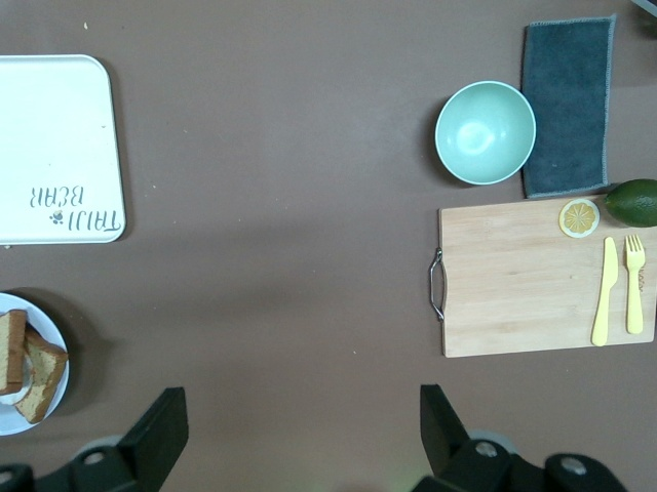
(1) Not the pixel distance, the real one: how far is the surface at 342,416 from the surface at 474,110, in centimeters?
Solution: A straight line from the surface at 342,416 to the surface at 474,110 would be 51.4 centimeters long.
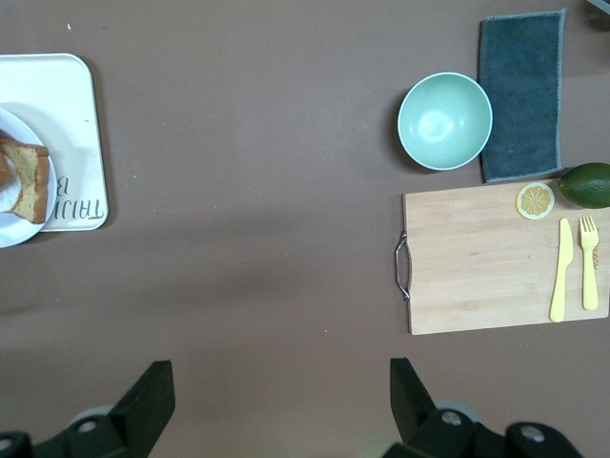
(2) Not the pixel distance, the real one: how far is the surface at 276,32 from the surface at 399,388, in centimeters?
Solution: A straight line from the surface at 276,32 to the surface at 399,388 would be 54.6 centimeters long.
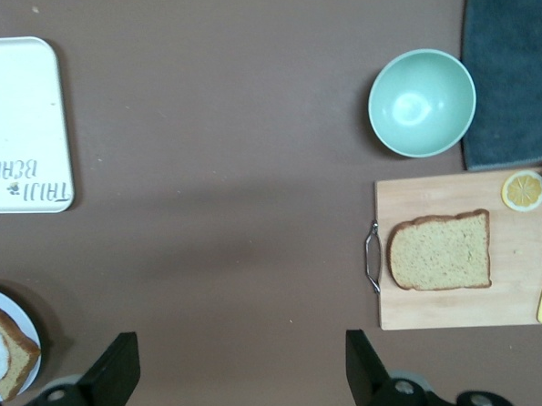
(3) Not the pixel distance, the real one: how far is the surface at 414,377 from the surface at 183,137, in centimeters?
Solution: A straight line from the surface at 414,377 to the surface at 183,137 would be 53.1 centimeters long.
